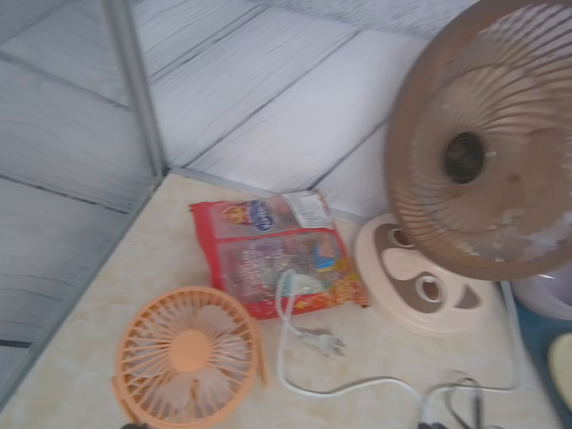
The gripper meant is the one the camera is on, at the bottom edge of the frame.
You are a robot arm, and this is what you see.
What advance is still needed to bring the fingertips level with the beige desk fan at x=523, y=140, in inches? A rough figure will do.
9 in.
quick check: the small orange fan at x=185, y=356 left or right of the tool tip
Left.
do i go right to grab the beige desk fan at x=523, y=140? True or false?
True.
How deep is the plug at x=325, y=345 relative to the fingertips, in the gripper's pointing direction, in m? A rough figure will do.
0.22 m.
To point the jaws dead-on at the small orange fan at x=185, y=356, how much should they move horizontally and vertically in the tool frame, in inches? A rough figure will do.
Left: 3 in, down: 4 in.
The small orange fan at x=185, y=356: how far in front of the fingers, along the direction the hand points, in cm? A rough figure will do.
14 cm.
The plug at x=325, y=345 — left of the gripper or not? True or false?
False.
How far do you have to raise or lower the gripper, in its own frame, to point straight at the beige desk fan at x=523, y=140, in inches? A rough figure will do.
Up: 2 in.
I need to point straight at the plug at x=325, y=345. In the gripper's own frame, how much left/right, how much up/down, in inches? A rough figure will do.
Right: 3 in, down: 7 in.
